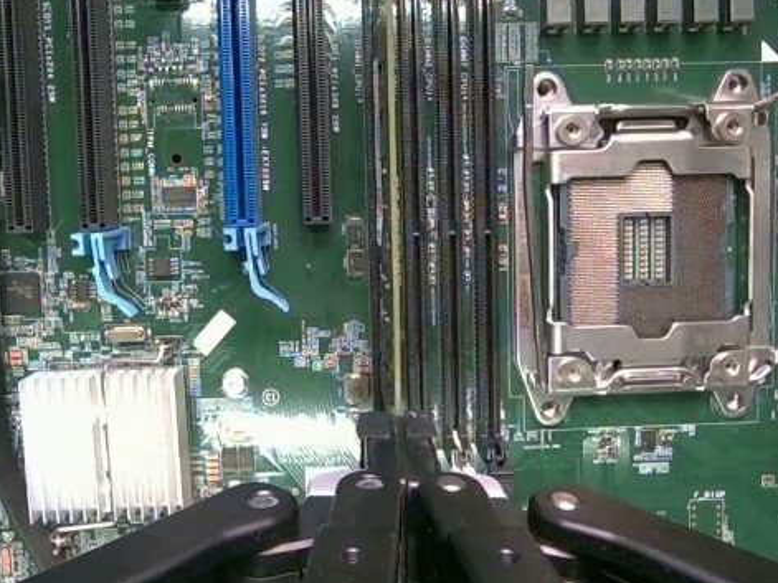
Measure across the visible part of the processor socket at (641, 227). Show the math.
Actual size: about 8.3 cm
Edge pixels: (637, 108), (647, 392)
Size in pixels = sqrt((647 - 637)^2 + (392 - 108)^2) = 284 px
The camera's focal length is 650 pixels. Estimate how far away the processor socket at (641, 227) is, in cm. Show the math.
Depth = focal length * actual size / size in pixels = 650 * 8.3 / 284 = 19.0 cm
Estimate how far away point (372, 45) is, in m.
0.186
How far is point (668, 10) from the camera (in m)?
0.181
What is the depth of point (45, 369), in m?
0.191
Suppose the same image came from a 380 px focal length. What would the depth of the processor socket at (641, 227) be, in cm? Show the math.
Depth = focal length * actual size / size in pixels = 380 * 8.3 / 284 = 11.1 cm
